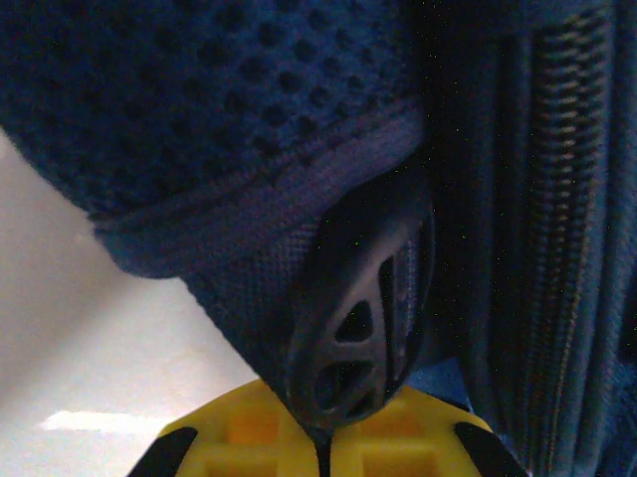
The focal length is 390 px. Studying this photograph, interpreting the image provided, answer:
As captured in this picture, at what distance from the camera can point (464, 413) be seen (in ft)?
0.22

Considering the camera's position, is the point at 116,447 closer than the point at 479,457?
No

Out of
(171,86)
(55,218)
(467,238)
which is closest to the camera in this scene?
(171,86)

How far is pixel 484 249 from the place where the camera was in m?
0.07

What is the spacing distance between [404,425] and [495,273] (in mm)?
32

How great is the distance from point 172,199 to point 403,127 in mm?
34

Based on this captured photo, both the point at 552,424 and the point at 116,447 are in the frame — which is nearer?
the point at 552,424

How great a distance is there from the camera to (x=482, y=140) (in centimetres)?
6.1

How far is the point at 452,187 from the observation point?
6.7cm

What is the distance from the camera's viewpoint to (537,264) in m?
0.07

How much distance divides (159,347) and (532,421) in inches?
3.93

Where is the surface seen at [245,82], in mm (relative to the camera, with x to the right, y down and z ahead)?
(-9, -18, 46)

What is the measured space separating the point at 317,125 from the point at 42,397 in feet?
0.34

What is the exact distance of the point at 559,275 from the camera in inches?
2.63

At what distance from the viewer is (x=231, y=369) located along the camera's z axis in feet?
0.43

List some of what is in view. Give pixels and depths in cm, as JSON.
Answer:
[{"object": "zip", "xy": [557, 199], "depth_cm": 6.1}]

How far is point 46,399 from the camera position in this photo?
4.02 inches

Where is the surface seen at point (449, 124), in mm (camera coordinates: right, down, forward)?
(21, -18, 63)
